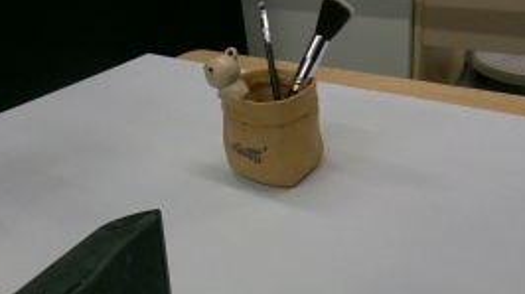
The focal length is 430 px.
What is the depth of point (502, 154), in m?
0.369
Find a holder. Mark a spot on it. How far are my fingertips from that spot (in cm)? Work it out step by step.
Where the fingertips would meet: pixel (356, 223), depth ≈ 11.2 cm
Holder: pixel (271, 141), depth ≈ 32.8 cm
Forward = object depth − fingertip depth = 32.8 − 11.2 = 21.6 cm
Right of the fingertips ≈ -4.8 cm
Down from the fingertips ≈ -5.1 cm
Distance = √(forward² + right² + down²) = √(21.6² + (-4.8)² + (-5.1)²) = 22.7 cm
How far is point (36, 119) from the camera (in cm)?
51.6
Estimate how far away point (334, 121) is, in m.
0.446
